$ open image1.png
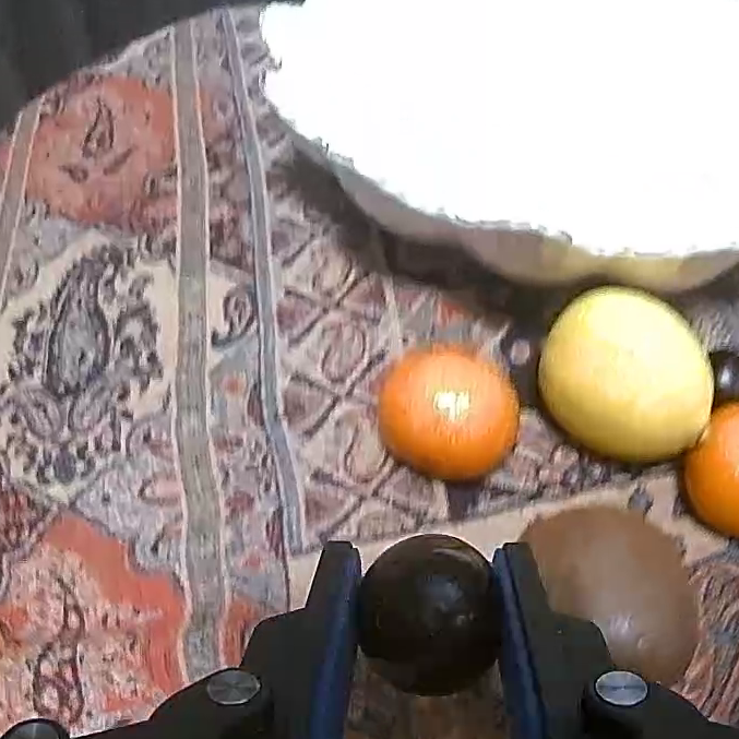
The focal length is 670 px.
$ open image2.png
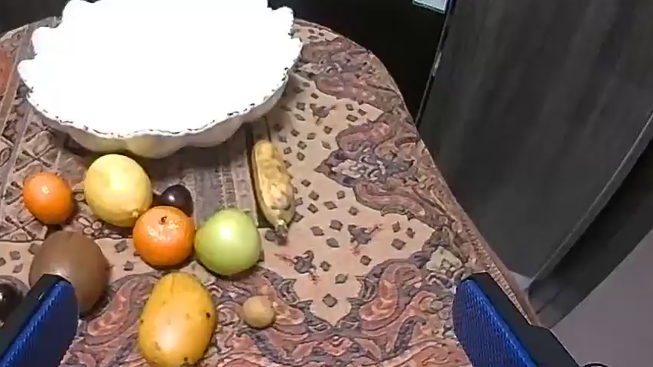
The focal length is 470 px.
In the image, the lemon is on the left.
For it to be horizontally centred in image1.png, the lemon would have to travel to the left.
